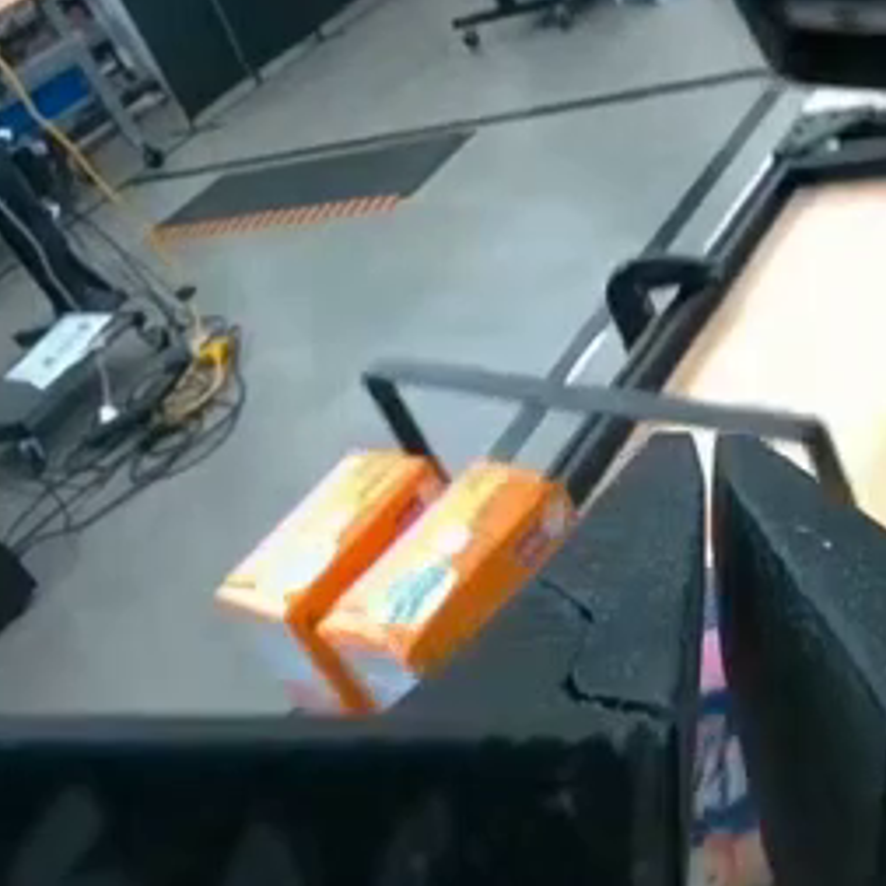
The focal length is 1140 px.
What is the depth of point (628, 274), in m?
0.73
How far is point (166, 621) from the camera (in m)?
2.22
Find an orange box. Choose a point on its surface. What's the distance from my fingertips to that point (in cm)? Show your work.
Where the fingertips would meet: pixel (706, 482), depth ≈ 11.0 cm
Orange box: pixel (376, 488), depth ≈ 38.6 cm
Forward = object depth - fingertip depth = 38.6 - 11.0 = 27.6 cm
Right of the fingertips ≈ -8.7 cm
Down from the fingertips ≈ 5.1 cm
Distance = √(forward² + right² + down²) = √(27.6² + (-8.7)² + 5.1²) = 29.4 cm
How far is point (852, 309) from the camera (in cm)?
66.1
